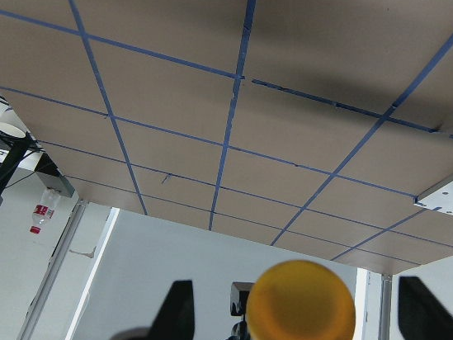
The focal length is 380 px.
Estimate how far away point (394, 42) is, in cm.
47.2
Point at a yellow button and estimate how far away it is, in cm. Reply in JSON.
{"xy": [301, 310], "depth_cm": 12.5}
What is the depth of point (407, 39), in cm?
46.2
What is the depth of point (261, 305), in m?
0.129
